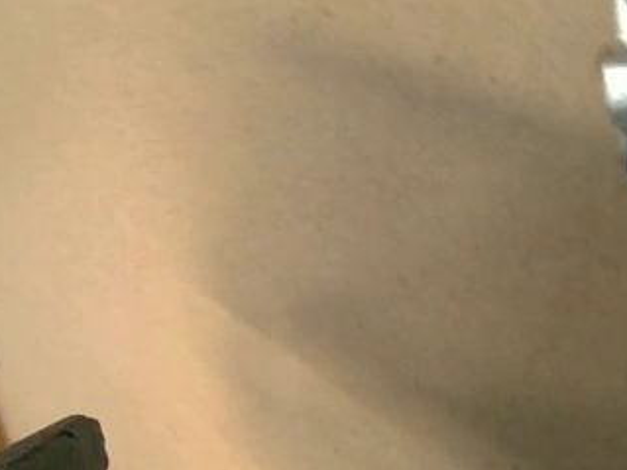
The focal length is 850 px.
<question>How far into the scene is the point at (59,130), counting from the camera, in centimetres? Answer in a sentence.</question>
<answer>Relative to the camera, the point at (59,130) sits at a depth of 23.8 cm.</answer>
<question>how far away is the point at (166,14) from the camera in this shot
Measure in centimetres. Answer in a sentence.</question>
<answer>Measured from the camera, the point at (166,14) is 18.6 cm away.</answer>
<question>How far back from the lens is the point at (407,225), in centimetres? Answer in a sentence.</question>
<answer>Along the camera's viewing axis, the point at (407,225) is 15.8 cm out.</answer>
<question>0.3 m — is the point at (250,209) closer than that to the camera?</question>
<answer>yes</answer>
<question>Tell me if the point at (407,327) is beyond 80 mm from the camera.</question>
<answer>yes</answer>
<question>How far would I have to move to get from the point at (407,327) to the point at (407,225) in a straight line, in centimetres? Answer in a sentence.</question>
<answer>distance from the point at (407,327) to the point at (407,225) is roughly 2.3 cm</answer>
